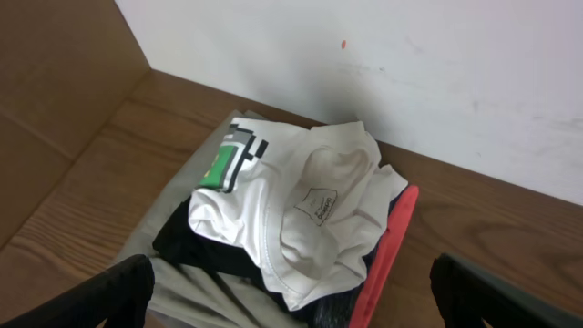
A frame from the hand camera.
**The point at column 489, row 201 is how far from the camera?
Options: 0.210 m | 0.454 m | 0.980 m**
0.454 m

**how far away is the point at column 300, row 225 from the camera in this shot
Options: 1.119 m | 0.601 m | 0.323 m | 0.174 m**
0.323 m

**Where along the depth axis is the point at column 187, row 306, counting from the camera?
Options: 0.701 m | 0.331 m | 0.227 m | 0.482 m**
0.331 m

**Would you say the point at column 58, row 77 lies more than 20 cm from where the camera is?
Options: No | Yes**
Yes

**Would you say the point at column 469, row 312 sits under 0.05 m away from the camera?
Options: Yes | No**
No

